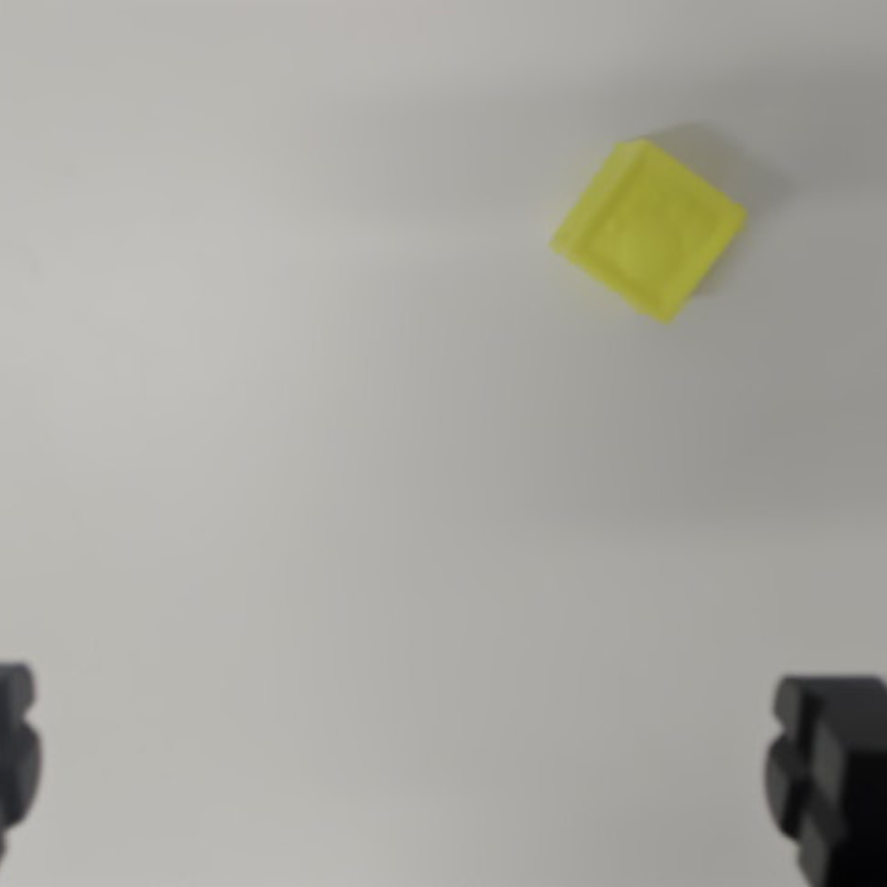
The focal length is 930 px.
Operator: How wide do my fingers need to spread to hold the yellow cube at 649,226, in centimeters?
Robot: about 5.9 cm
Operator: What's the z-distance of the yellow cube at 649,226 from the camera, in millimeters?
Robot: about 382 mm
